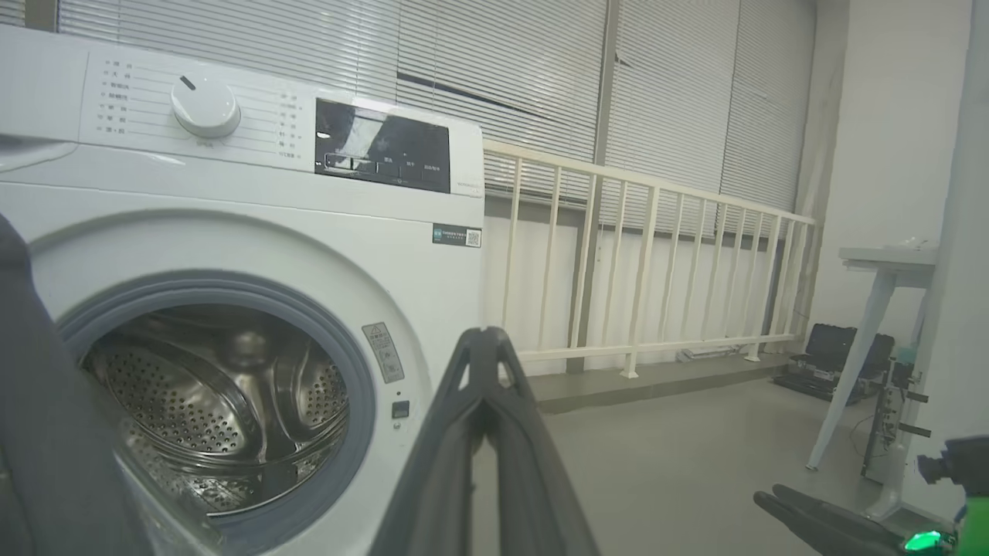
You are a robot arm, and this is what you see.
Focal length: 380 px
In photo terms, if a rope tied to the machine at x=242, y=207 is pulled rightwards, does the machine at x=242, y=207 move away from the centre or toward the centre?
toward the centre
Which side of the control dial would you tap to send it away from the middle of the picture, left or right?
right
If a curtain were drawn across the photo starting from the left edge, would the control dial be hidden before the centre is?
yes
